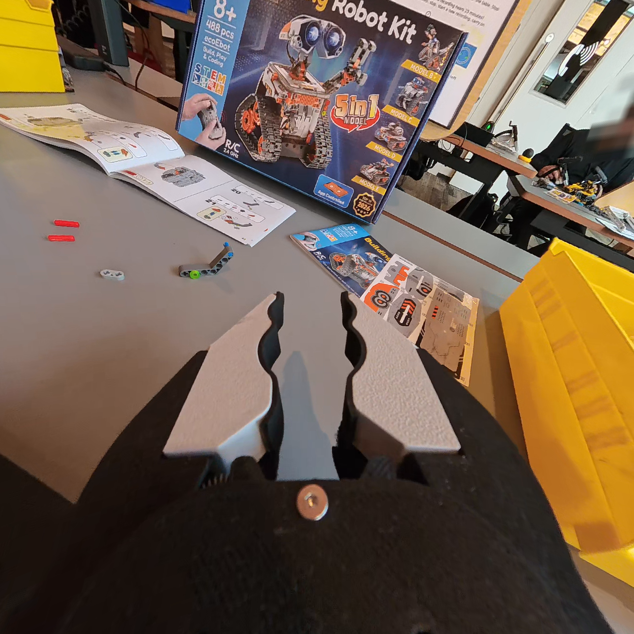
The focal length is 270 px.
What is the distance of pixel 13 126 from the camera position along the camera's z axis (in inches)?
12.17

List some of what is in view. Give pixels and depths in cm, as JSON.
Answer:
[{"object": "grey table", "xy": [103, 343], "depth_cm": 17.7}]

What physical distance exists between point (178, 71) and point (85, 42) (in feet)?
3.466

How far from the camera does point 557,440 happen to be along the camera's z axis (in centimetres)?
19.5

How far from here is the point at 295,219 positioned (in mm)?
366

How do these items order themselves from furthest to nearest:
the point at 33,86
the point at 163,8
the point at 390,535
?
the point at 163,8
the point at 33,86
the point at 390,535

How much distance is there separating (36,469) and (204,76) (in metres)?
0.460

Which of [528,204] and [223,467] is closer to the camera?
[223,467]

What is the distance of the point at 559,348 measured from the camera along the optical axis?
9.07 inches

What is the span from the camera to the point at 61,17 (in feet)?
6.855

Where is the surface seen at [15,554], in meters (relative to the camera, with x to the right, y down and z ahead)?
(-0.110, 0.087, 0.097)

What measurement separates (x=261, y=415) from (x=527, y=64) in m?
4.701

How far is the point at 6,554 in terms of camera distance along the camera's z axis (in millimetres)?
97

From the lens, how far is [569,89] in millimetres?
3013

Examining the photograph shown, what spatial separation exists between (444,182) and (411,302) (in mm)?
4464

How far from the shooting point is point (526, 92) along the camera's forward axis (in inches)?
123.28

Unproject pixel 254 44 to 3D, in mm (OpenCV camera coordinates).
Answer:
(-80, -345, 337)

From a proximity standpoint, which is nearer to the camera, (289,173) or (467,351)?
(467,351)
